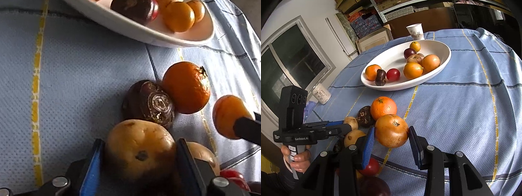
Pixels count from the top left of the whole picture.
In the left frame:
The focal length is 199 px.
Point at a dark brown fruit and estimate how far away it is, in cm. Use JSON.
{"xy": [149, 103], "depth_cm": 13.8}
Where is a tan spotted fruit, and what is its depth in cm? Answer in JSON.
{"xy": [139, 153], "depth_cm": 10.7}
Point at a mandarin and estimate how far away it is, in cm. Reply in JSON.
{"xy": [186, 86], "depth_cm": 15.6}
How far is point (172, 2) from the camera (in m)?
0.213
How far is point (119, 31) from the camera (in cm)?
16.3
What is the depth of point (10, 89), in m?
0.112
